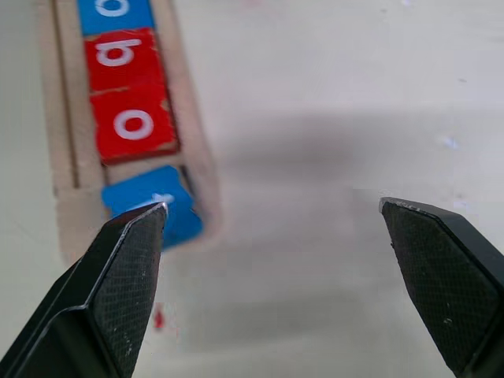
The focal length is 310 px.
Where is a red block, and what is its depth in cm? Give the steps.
Position in the image: (123, 58)
Edge pixels: (87, 63), (159, 54)
Span in pixels = sqrt((159 - 87)**2 + (63 - 54)**2) = 73 px
Real span ~ 3.0 cm
Distance from the camera = focal length * real span / span in pixels = 310 * 3.0 / 73 = 12.7 cm
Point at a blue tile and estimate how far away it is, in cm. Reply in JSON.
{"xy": [102, 16], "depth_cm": 13.9}
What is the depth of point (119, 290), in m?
0.07
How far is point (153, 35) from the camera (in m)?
0.14
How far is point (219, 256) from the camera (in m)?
0.12
